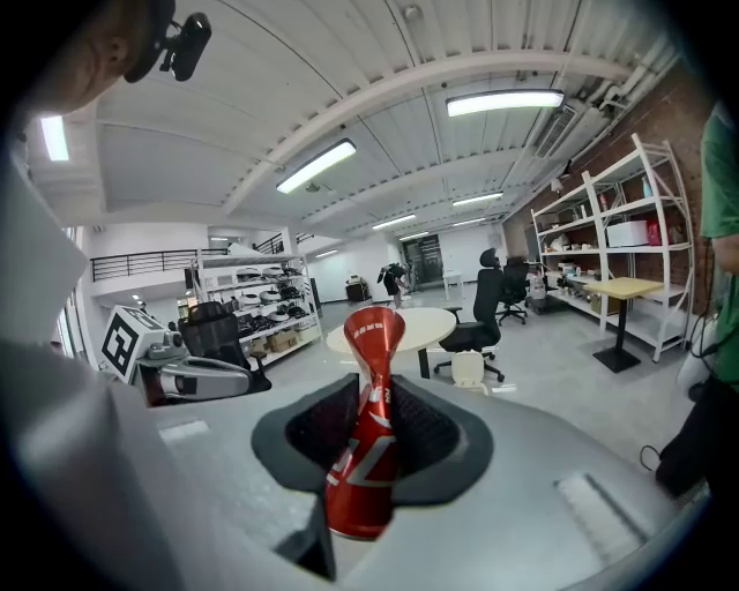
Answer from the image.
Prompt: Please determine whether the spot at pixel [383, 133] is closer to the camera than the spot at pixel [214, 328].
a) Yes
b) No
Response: b

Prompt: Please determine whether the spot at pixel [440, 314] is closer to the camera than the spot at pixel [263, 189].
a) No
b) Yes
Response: b

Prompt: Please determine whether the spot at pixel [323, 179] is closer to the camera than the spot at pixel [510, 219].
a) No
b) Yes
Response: b

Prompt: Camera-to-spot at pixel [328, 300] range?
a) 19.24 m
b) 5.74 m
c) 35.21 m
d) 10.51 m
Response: b

